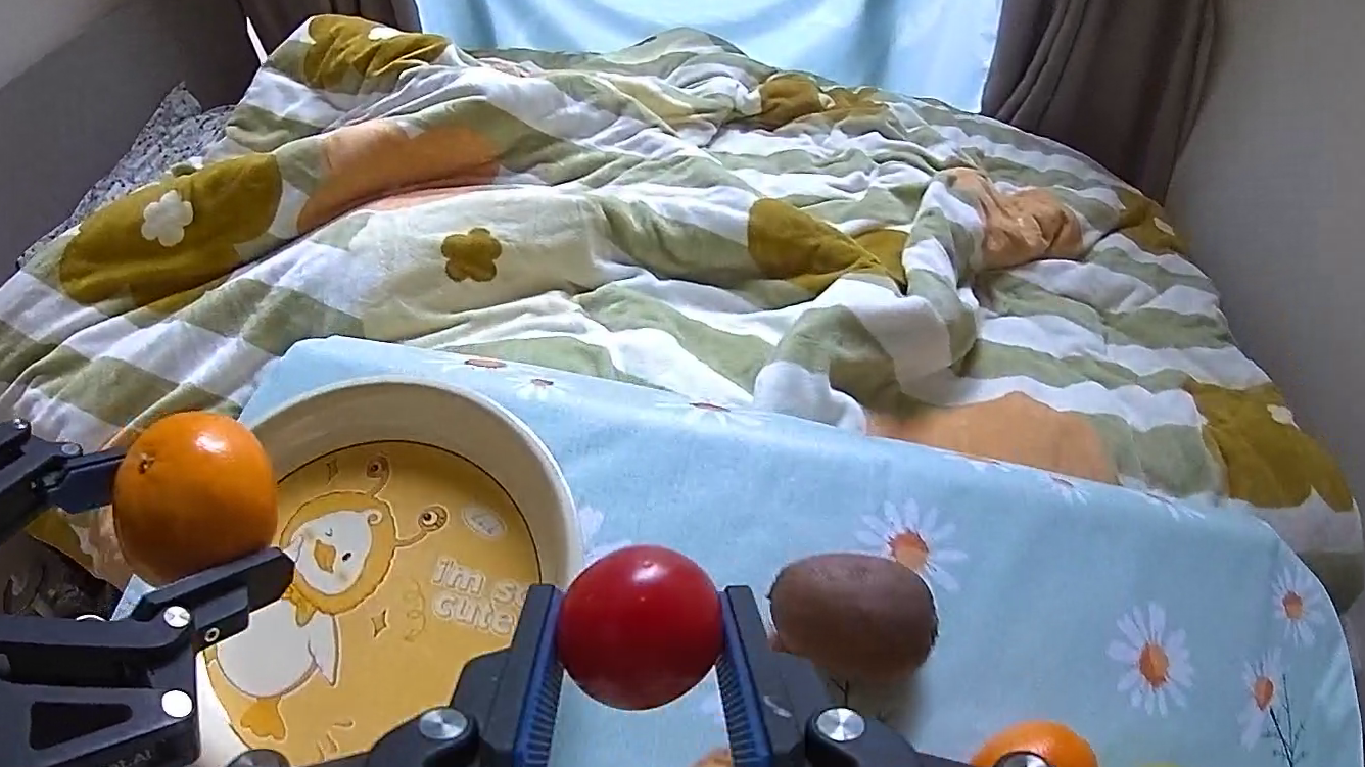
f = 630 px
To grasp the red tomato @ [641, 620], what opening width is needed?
About 30 millimeters

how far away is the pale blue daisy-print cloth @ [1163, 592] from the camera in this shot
About 231 millimeters

